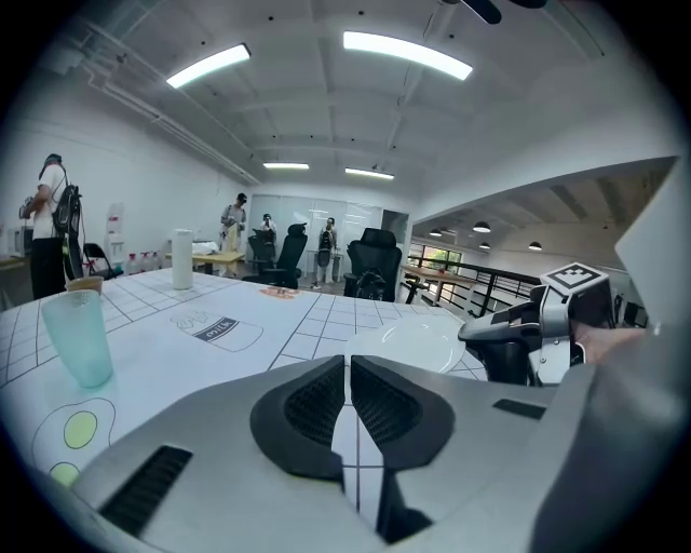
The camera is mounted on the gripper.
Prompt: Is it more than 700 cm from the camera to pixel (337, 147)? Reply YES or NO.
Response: NO.

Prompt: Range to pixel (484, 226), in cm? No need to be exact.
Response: 379 cm.

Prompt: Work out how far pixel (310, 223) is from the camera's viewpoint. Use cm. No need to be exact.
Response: 488 cm.

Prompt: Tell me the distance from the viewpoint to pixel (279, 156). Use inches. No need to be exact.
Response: 164 in.

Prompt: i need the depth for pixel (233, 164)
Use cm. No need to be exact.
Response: 328 cm.

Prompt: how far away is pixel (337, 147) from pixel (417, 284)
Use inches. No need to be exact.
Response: 172 in.

